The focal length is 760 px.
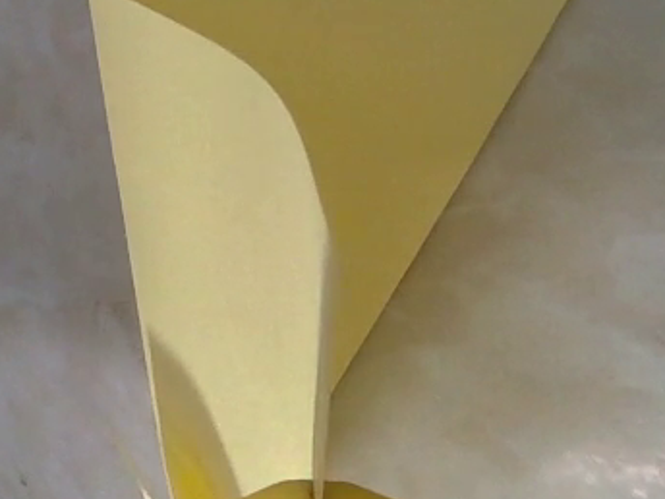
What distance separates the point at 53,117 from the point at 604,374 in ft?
0.531

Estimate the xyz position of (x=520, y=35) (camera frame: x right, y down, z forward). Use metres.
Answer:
(0.031, -0.036, 0.127)

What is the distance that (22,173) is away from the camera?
232mm

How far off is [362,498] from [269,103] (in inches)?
2.71

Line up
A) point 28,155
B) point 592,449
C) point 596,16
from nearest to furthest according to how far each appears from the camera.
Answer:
point 596,16 → point 592,449 → point 28,155

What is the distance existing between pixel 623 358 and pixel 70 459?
197 millimetres

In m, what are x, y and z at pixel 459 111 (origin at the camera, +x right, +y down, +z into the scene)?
(0.022, -0.024, 0.133)

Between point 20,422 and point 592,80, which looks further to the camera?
point 20,422

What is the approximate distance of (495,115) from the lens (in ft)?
0.444

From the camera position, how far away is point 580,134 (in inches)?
5.10

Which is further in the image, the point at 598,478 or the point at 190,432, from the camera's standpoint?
the point at 190,432

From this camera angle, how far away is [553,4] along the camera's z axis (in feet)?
0.410

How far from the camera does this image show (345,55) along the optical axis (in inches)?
4.95

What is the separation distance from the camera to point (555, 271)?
0.455ft

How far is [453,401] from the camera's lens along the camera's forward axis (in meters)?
0.160

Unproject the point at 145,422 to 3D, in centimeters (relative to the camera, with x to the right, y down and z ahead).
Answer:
(-5.6, 5.2, 22.8)

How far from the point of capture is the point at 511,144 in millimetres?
137

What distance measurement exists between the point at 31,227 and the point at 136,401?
6.4 cm

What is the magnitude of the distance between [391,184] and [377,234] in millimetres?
11

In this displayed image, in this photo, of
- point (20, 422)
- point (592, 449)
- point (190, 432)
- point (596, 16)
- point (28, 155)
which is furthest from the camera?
point (20, 422)

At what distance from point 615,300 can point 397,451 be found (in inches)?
2.51

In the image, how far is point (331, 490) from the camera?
87 millimetres

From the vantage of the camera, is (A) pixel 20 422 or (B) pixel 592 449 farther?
(A) pixel 20 422
